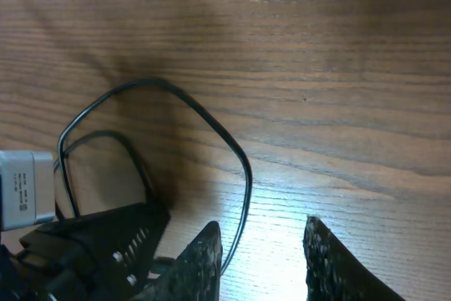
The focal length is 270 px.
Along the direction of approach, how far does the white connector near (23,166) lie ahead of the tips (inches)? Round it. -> 2 inches.
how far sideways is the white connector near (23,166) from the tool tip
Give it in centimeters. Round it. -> Left: 13 centimeters.
